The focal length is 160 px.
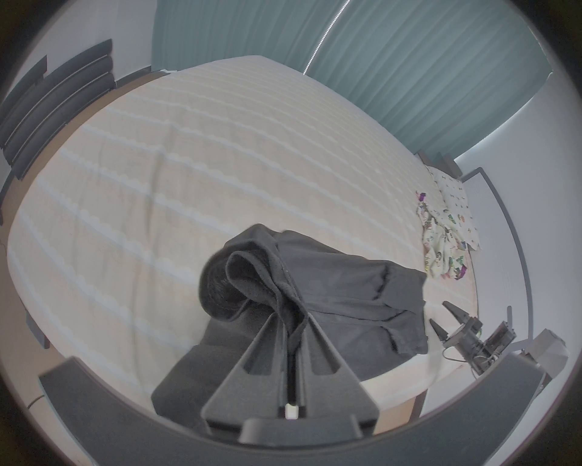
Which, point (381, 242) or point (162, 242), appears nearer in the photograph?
point (162, 242)

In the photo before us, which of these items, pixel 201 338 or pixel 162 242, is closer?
pixel 201 338

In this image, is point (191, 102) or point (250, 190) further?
point (191, 102)

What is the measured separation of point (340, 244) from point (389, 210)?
0.257m

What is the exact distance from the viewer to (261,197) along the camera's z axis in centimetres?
24.9

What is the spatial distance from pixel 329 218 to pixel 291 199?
0.080 m

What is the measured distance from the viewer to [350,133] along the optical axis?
1.717 ft

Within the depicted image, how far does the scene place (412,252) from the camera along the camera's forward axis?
1.296 feet

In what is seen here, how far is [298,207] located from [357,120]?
743 millimetres

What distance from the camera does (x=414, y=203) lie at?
0.541 m

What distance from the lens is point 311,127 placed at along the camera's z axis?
411 millimetres

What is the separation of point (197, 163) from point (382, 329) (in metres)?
0.434

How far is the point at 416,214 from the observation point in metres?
0.508

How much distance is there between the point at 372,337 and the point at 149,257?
13.93 inches

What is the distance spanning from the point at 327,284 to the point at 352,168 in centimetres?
33.7

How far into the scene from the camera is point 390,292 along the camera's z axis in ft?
0.890

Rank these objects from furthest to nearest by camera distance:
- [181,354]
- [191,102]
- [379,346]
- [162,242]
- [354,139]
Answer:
[354,139] > [191,102] > [379,346] > [162,242] > [181,354]

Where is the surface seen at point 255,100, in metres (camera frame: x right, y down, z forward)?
(-0.103, -0.382, 0.367)

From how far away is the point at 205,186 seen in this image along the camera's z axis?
216mm

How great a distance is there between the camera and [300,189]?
0.959 ft

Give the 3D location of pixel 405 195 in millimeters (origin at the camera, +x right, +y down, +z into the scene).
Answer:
(449, -146, 523)

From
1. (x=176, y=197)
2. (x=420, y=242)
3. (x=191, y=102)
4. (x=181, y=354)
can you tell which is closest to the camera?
(x=181, y=354)

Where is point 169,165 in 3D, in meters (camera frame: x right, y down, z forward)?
(-0.194, -0.107, 0.202)
